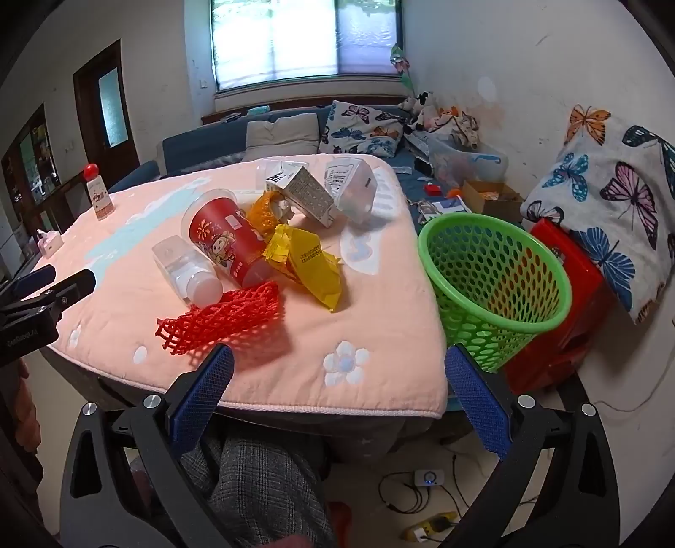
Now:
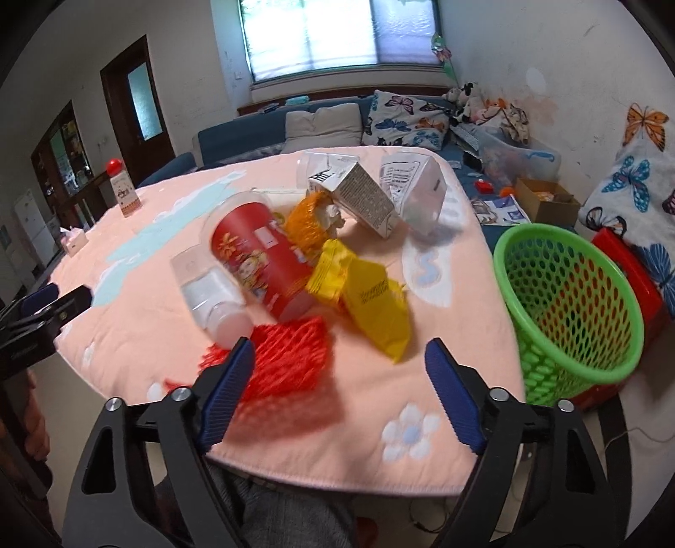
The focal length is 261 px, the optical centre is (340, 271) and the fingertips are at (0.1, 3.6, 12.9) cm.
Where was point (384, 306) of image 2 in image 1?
[319, 266]
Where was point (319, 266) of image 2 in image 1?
[272, 241]
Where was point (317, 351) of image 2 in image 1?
[271, 304]
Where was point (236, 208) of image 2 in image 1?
[209, 202]
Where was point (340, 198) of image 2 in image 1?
[289, 195]
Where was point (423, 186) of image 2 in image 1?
[356, 184]
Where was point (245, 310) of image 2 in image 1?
[217, 278]
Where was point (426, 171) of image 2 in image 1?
[358, 172]
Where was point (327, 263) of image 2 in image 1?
[278, 239]
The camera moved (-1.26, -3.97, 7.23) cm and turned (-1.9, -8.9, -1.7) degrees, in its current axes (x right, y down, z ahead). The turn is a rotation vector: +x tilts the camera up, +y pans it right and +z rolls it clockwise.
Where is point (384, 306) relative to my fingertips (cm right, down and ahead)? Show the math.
Match in image 1: (319, 266)
Lens distortion: small
Without the rotation = (319, 266) rotated by (1.9, 8.9, 1.7) degrees = (360, 257)
Shift in y = 257 - 306 = -49 px
Pixels from centre = 257 - 271 = -14 px
Depth = (focal length * move down - pixels from centre * move ahead) / shift = (261 * (-3.97) - (-14) * 7.23) / (-49) = (-1036.17 - (-101.22)) / (-49) = -934.95 / (-49) = 19.1 cm
Right of the camera = (x - centre x) * depth / focal length = (384 - 340) * 19.1 / 261 = 3.2 cm
Down from the camera = (y - centre y) * depth / focal length = (306 - 271) * 19.1 / 261 = 2.6 cm
From the fingertips = (right, down, depth) - fingertips = (3.2, 2.6, 19.1) - (0.1, 3.6, 12.9) = (3.1, -1.0, 6.2) cm
Is that point where the fingertips would close? no
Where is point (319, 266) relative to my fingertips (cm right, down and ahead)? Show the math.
Match in image 1: (272, 241)
Lens distortion: small
Without the rotation = (272, 241) rotated by (1.9, 8.9, 1.7) degrees = (315, 232)
Shift in y = 232 - 266 = -34 px
Pixels from centre = 232 - 271 = -39 px
Depth = (focal length * move down - pixels from centre * move ahead) / shift = (261 * (-3.97) - (-39) * 7.23) / (-34) = (-1036.17 - (-281.97)) / (-34) = -754.2 / (-34) = 22.2 cm
Right of the camera = (x - centre x) * depth / focal length = (319 - 340) * 22.2 / 261 = -1.8 cm
Down from the camera = (y - centre y) * depth / focal length = (266 - 271) * 22.2 / 261 = -0.4 cm
From the fingertips = (right, down, depth) - fingertips = (-1.8, -0.4, 22.2) - (0.1, 3.6, 12.9) = (-1.9, -4.0, 9.3) cm
Is that point where the fingertips would close? no
